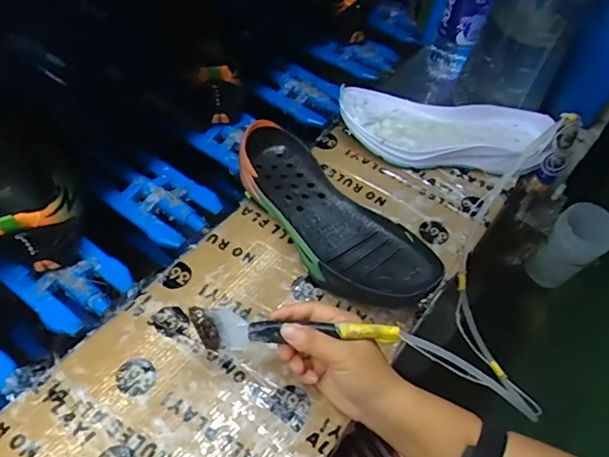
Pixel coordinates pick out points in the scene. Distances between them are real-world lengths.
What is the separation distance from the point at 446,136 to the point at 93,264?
0.466 metres

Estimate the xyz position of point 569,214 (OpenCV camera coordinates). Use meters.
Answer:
(0.378, -0.020, 0.738)

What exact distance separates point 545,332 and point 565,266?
43.7 cm

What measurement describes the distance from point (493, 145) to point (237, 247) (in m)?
0.377

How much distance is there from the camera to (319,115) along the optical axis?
0.779 m

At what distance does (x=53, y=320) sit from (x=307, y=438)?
287mm

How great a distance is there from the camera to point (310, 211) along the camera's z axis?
574 mm

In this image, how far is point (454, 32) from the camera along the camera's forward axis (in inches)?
28.94

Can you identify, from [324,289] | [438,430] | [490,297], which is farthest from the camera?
[490,297]

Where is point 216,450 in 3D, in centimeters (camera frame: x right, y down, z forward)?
(-7.4, 18.6, 43.5)

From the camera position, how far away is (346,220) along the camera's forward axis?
0.575 metres

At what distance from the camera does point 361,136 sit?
65.2 cm

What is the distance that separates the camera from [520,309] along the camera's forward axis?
109.0 cm

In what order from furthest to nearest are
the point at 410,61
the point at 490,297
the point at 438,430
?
the point at 490,297, the point at 410,61, the point at 438,430

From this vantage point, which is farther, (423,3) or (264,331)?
(423,3)

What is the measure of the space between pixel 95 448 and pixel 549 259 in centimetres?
66.2

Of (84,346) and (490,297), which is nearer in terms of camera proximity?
(84,346)

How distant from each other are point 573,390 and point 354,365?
46.59 inches

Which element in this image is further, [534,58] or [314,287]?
[534,58]

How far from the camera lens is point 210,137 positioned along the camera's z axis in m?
0.714

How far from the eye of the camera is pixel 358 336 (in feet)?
1.430

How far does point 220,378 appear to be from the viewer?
473mm

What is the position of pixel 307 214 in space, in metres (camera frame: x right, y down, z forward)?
(0.003, -0.015, 0.571)
